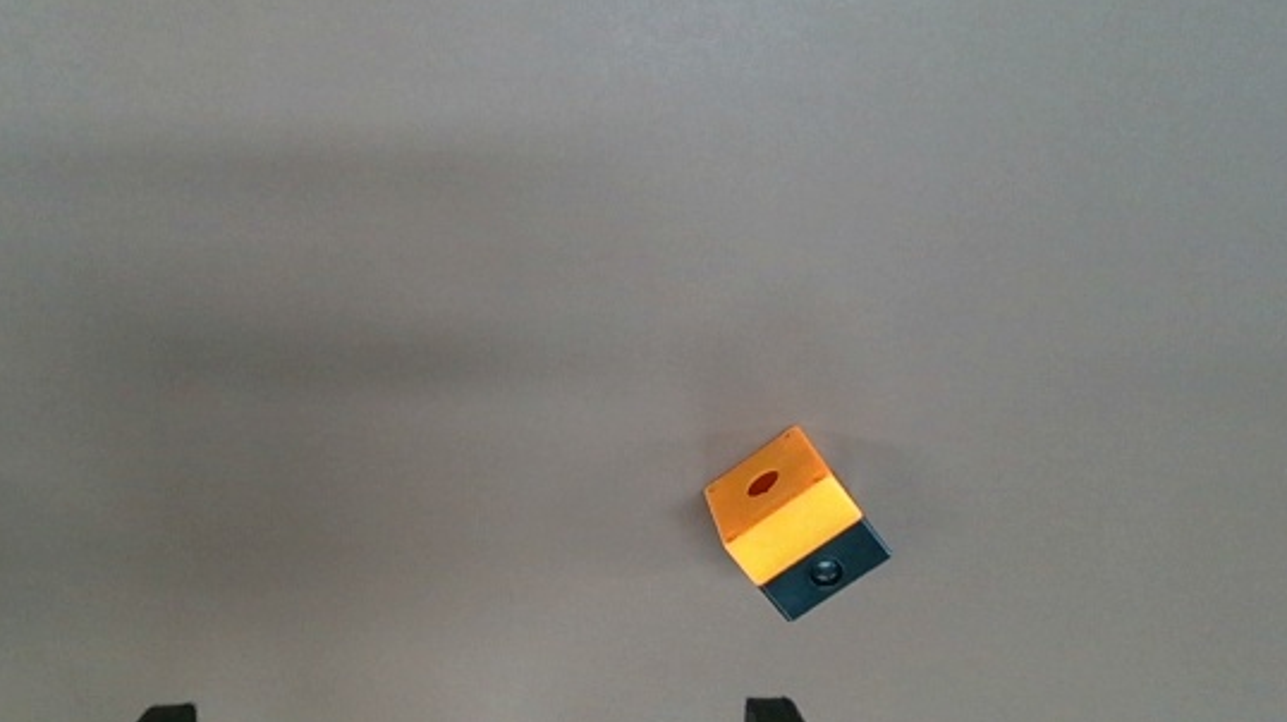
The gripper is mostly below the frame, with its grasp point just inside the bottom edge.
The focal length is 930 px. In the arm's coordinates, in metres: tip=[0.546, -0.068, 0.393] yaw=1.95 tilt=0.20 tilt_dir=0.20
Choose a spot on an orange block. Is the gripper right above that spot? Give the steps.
Orange block: pixel (790, 519)
Going straight down, the gripper lands at: (532, 269)
Offset right in the picture ≈ 0.143 m
Offset up in the picture ≈ -0.126 m
Picture right, in the arm's axes = (cos(yaw), sin(yaw)) = (cos(1.95), sin(1.95)) = (-0.370, 0.929)
Picture up, in the arm's axes = (-sin(yaw), cos(yaw)) = (-0.929, -0.370)
Move = offset right * picture right + offset up * picture up = 0.143 * (-0.370, 0.929) + (-0.126) * (-0.929, -0.370) = (0.064, 0.179) m
Goal = tip + move = (0.546, -0.068) + (0.064, 0.179) = (0.610, 0.111) m
Distance to move = sqrt(0.064^2 + 0.179^2) = 0.190 m
Lined up (within 0.02 m)? 0.190 >= 0.02, so no
